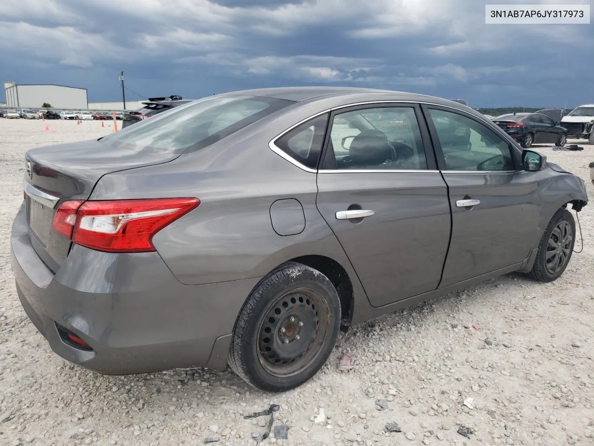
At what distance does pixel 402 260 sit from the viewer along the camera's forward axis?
9.95 feet

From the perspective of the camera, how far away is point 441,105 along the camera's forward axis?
3422 mm

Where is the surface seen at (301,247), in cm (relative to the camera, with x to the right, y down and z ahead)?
(2, 13, 248)

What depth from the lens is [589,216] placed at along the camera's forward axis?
282 inches

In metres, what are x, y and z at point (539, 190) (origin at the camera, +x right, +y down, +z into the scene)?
(1.98, -0.26, 3.98)

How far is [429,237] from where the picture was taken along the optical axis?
3.12m

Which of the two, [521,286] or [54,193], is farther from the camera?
[521,286]

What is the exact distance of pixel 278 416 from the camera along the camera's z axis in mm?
2557

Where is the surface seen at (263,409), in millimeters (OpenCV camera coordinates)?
(-178, 1001, 2607)

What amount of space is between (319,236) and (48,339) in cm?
141

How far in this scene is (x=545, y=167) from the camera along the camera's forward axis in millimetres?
4176

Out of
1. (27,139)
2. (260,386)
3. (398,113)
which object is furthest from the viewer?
(27,139)

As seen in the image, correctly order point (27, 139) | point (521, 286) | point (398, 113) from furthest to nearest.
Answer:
point (27, 139)
point (521, 286)
point (398, 113)

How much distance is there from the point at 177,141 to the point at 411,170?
4.81 ft

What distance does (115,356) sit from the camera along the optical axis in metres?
2.16

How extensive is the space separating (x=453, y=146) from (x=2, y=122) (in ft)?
158

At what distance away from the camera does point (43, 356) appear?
3.03 m

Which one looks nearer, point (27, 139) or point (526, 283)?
point (526, 283)

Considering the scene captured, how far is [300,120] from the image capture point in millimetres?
2684

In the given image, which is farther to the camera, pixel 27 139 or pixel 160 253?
pixel 27 139

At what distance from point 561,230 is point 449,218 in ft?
5.98

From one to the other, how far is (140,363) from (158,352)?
0.31ft

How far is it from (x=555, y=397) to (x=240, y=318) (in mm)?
1855
